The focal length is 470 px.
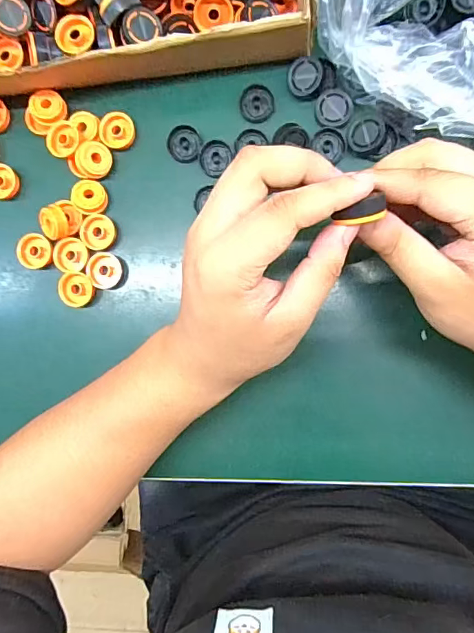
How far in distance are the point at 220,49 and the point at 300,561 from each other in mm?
376

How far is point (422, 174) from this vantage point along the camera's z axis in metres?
0.216

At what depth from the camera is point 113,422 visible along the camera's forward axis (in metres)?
0.274

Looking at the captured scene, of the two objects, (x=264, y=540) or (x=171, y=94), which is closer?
(x=171, y=94)

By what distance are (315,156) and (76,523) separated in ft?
0.850

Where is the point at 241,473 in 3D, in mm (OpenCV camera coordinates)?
(3, 115, 341)

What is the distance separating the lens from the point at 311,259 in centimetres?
22.5

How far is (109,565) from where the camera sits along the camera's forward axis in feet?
3.079

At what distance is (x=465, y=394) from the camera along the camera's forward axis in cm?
32.1

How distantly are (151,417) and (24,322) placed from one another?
15.5 centimetres

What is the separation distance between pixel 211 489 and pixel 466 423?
0.260 m

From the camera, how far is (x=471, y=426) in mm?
321

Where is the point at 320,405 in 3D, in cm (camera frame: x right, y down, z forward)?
(6.1, 6.5, 33.7)

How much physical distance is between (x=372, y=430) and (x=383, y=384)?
3.5cm

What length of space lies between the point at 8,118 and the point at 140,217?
12.6 cm

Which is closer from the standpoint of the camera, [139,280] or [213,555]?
[139,280]

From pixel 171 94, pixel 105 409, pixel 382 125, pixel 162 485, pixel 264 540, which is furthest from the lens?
pixel 162 485

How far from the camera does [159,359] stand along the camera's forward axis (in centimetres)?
27.1

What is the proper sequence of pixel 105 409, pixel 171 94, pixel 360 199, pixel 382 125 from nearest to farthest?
pixel 360 199
pixel 105 409
pixel 382 125
pixel 171 94

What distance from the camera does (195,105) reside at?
0.342m

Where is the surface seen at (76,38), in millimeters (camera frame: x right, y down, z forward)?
(-107, -184, 309)

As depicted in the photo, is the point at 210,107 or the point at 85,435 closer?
the point at 85,435

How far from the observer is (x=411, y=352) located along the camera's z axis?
12.92 inches
